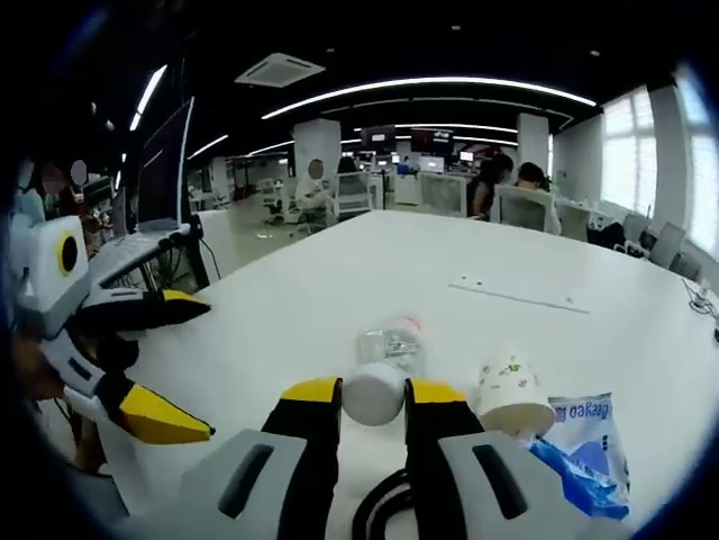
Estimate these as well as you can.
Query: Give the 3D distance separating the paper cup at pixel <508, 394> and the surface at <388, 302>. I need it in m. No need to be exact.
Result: 0.26 m or so.
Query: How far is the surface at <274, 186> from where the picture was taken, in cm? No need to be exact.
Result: Depth: 391 cm.
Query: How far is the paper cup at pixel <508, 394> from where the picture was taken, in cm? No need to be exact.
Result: 14 cm.
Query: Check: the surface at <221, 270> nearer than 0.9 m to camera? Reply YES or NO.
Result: NO
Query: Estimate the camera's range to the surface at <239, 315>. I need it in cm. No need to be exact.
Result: Depth: 35 cm.
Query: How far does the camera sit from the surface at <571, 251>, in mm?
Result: 572 mm or so.
